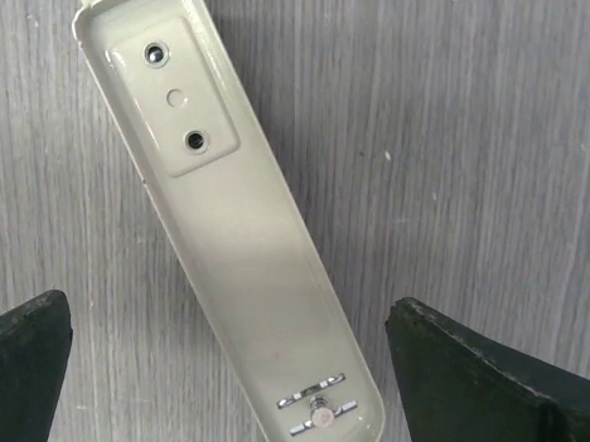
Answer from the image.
What depth does the camera see the spot at pixel (537, 249) at? Answer: 198 mm.
how far the spot at pixel (87, 239) from the spot at pixel (487, 13) Answer: 156 mm.
How far from the camera would you say the spot at pixel (502, 253) is? Answer: 198 mm.
From where this photo was taken, how far away is the spot at pixel (87, 239)? Answer: 192 mm.
